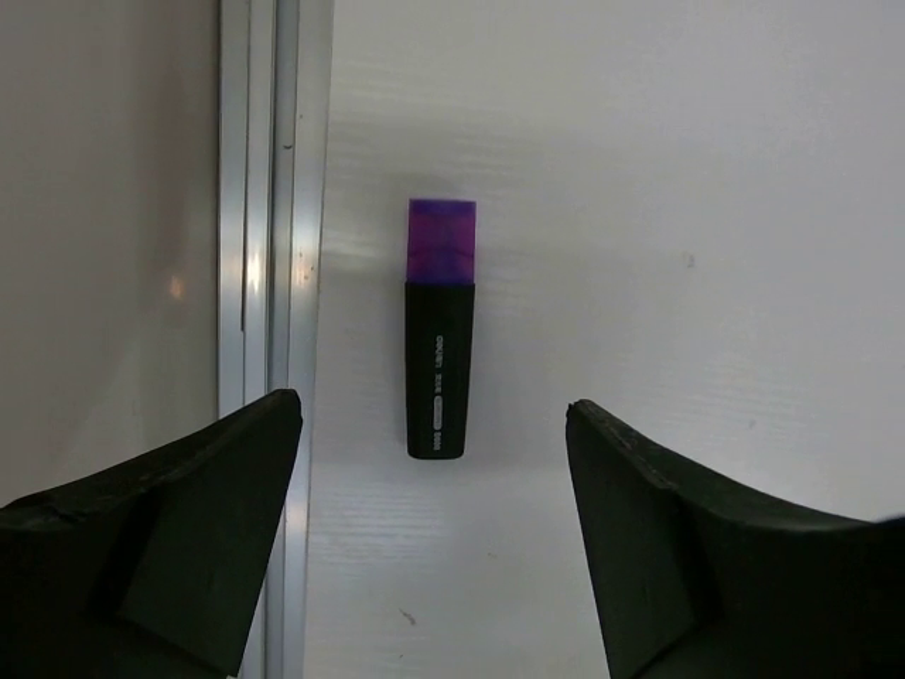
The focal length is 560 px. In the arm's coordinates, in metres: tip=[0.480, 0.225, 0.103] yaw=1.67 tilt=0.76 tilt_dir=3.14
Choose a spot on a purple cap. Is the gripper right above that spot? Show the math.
Purple cap: at (441, 242)
Where the gripper would land: (421, 365)
Gap right in the image ≈ 0.008 m
Gap up in the image ≈ 0.046 m
Image right, in the arm's axes = (cos(yaw), sin(yaw)) = (cos(1.67), sin(1.67)) = (-0.099, 0.995)
Image up, in the arm's axes = (-sin(yaw), cos(yaw)) = (-0.995, -0.099)
Move = gap right × image right + gap up × image up = 0.008 × (-0.099, 0.995) + 0.046 × (-0.995, -0.099) = (-0.047, 0.003) m
New position = tip + move = (0.480, 0.225) + (-0.047, 0.003) = (0.433, 0.228) m
Length of the move = √((-0.047)² + 0.003²) = 0.047 m
Lined up (within 0.02 m)? 0.047 ≥ 0.02, so no
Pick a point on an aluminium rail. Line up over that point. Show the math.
Aluminium rail: at (269, 212)
Where the gripper would land: (421, 365)
Gap right in the image ≈ -0.059 m
Gap up in the image ≈ 0.059 m
Image right, in the arm's axes = (cos(yaw), sin(yaw)) = (cos(1.67), sin(1.67)) = (-0.099, 0.995)
Image up, in the arm's axes = (-sin(yaw), cos(yaw)) = (-0.995, -0.099)
Move = gap right × image right + gap up × image up = -0.059 × (-0.099, 0.995) + 0.059 × (-0.995, -0.099) = (-0.053, -0.065) m
New position = tip + move = (0.480, 0.225) + (-0.053, -0.065) = (0.427, 0.160) m
Length of the move = √((-0.053)² + (-0.065)²) = 0.084 m
Lined up already (within 0.02 m)? 0.084 ≥ 0.02, so no
